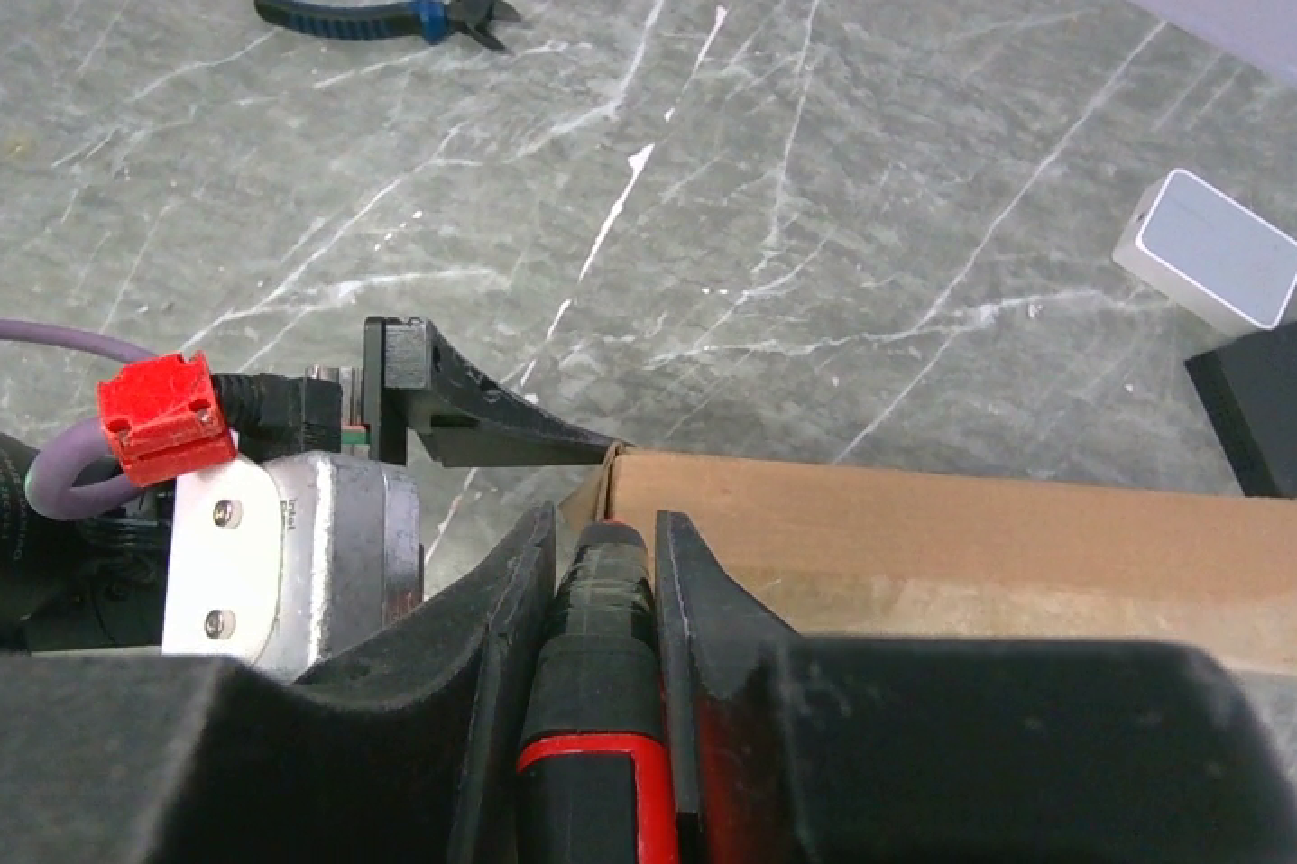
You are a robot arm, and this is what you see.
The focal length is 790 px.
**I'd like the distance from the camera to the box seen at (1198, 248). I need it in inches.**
I'd say 19.2 inches.

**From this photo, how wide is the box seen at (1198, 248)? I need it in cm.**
Roughly 7.5 centimetres.

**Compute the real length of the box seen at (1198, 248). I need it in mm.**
around 111 millimetres

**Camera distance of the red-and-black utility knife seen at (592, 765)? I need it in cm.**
I'd estimate 8.8 centimetres.

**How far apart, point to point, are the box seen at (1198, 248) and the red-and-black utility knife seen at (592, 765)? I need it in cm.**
Looks like 55.6 centimetres.

